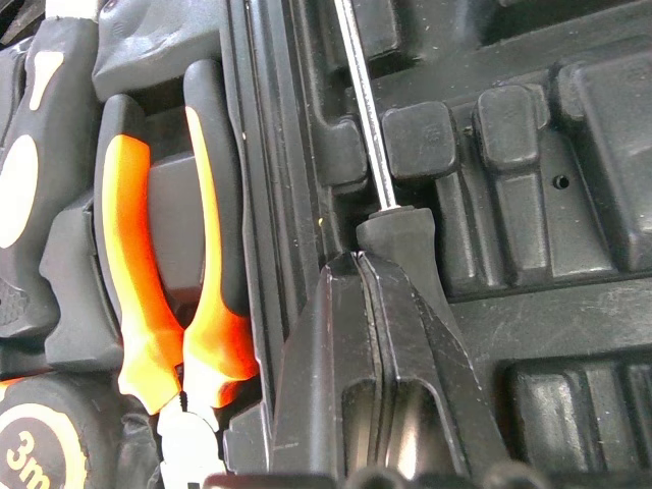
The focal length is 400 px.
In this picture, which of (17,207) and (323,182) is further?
(17,207)

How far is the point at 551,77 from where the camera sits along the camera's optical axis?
97mm

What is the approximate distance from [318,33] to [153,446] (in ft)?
0.42

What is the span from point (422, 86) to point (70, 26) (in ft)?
0.40

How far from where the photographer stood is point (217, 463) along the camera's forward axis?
0.10m

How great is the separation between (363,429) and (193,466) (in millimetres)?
70

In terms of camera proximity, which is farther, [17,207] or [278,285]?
[17,207]

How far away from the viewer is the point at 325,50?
0.384ft

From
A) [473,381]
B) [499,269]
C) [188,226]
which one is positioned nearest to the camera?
[473,381]

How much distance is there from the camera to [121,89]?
134 mm

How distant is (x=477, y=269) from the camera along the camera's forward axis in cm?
9.6

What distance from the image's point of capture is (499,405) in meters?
0.10

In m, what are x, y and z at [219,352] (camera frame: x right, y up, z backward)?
(-0.028, -0.028, -0.104)

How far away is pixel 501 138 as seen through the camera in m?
0.09

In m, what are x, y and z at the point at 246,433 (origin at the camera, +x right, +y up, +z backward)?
(-0.020, -0.048, -0.101)

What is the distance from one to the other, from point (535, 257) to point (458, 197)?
0.073 ft

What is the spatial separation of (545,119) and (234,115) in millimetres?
77

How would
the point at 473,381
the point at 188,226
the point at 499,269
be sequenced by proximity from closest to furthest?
1. the point at 473,381
2. the point at 499,269
3. the point at 188,226

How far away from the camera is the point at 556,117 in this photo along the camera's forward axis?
0.09 meters

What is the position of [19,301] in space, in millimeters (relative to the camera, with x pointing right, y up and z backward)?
(-102, -19, -133)

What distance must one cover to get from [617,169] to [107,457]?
0.498 feet

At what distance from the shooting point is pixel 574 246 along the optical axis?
9.4cm
